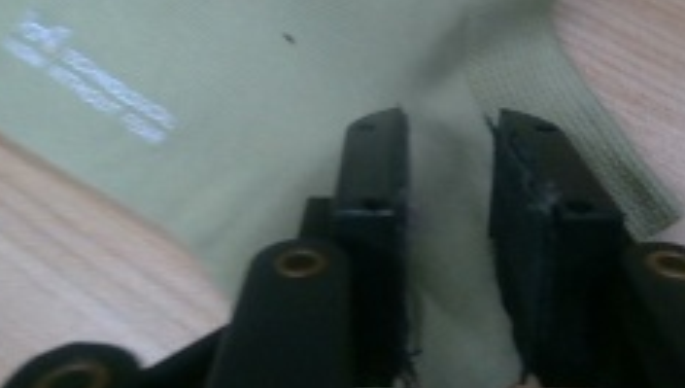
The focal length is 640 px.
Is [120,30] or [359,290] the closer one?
[359,290]

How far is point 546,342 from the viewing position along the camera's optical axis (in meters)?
0.078

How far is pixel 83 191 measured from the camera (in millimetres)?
133

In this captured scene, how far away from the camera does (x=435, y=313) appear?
0.097 metres

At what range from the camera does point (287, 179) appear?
118mm

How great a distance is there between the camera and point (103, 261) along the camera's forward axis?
0.130 meters

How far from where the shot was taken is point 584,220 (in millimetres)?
72

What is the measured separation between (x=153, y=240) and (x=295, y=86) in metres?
0.042

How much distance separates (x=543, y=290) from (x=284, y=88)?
73mm

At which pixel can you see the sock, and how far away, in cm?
[208, 7], 13.6 cm

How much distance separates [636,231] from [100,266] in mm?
102

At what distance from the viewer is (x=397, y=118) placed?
3.88 inches

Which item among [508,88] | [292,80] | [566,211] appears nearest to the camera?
[566,211]

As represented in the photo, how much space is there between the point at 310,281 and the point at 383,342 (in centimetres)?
1.6

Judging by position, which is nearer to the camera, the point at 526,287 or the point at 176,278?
the point at 526,287

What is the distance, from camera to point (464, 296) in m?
0.096

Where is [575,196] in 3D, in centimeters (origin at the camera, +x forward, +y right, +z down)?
(7.4, 2.8, 0.0)

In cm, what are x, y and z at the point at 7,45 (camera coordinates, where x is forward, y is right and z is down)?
(14.1, -7.3, -3.3)
